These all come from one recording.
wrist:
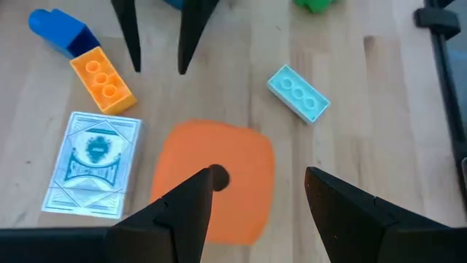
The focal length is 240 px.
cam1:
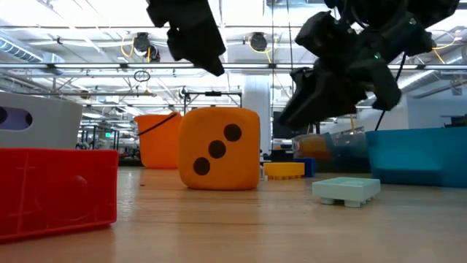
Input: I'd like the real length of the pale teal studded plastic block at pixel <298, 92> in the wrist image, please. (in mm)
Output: 65 mm
